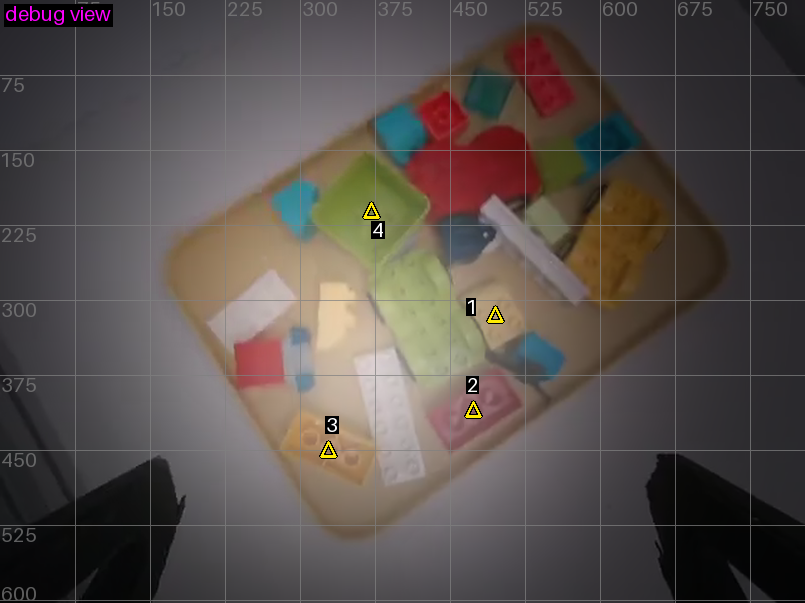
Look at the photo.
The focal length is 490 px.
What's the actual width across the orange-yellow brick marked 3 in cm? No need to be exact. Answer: 3 cm
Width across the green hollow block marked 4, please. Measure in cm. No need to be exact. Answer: 7 cm
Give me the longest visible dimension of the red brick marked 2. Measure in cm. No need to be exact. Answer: 6 cm
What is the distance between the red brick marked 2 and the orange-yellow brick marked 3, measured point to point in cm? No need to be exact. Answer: 11 cm
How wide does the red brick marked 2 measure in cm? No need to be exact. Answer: 4 cm
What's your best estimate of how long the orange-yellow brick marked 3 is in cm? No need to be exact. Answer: 7 cm
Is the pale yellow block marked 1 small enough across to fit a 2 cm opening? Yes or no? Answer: No
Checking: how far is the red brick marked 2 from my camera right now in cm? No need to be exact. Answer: 36 cm
